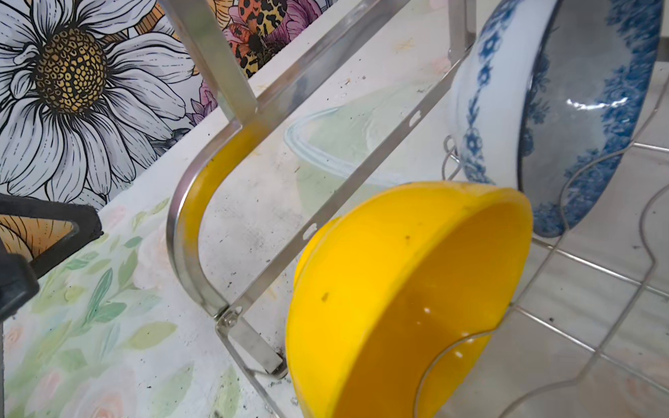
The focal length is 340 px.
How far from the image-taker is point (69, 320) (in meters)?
0.333

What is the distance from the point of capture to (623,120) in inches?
8.10

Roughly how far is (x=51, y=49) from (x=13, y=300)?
45.2 centimetres

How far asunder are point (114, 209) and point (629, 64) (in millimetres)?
517

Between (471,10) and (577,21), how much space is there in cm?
6.1

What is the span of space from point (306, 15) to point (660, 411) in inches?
25.83

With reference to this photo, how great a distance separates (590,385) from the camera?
0.608 ft

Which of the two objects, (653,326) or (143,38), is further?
(143,38)

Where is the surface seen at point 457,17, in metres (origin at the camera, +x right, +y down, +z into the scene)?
(0.074, -0.109, 0.239)

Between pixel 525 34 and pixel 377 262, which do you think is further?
pixel 525 34

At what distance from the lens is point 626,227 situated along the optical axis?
234mm

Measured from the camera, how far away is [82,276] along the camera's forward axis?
37.4 cm

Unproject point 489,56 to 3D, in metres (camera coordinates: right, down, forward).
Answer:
(0.058, -0.053, 0.148)

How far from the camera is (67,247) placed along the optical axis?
0.617 feet

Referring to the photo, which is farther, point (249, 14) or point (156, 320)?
point (249, 14)

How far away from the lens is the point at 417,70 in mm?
407

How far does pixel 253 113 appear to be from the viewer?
160 millimetres
